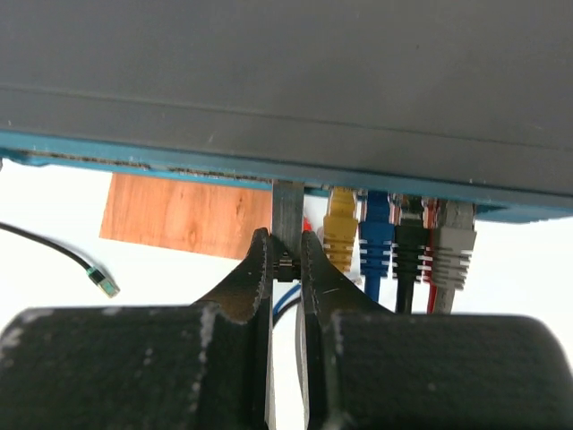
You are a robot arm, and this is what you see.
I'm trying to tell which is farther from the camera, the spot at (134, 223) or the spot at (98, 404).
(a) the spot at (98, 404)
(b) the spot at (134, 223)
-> b
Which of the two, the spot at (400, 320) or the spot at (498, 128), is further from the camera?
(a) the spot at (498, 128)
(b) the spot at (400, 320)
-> a
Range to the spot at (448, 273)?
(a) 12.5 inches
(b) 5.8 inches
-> b
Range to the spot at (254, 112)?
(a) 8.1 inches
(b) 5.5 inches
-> b
